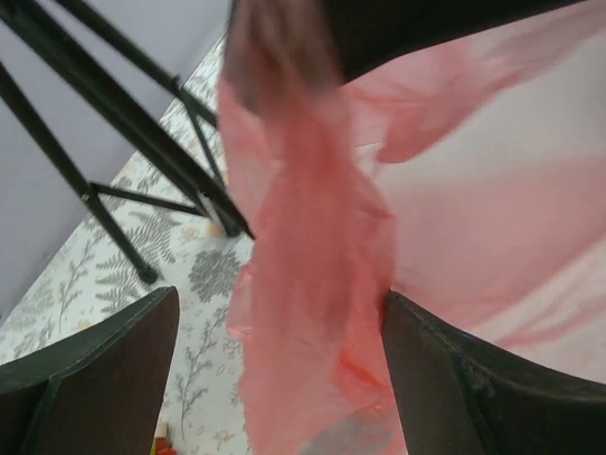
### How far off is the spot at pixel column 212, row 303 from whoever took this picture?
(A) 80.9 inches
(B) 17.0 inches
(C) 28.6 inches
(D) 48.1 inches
(B) 17.0 inches

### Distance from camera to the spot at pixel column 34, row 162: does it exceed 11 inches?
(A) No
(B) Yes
(B) Yes

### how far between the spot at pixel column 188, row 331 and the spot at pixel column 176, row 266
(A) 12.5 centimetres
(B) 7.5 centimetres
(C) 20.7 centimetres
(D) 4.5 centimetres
(B) 7.5 centimetres

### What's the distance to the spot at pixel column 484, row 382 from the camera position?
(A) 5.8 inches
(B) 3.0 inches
(B) 3.0 inches

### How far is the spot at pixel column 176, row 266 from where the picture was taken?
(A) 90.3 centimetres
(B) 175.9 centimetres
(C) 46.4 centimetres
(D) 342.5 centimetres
(C) 46.4 centimetres

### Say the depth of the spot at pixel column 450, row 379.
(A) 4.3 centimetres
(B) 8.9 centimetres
(B) 8.9 centimetres

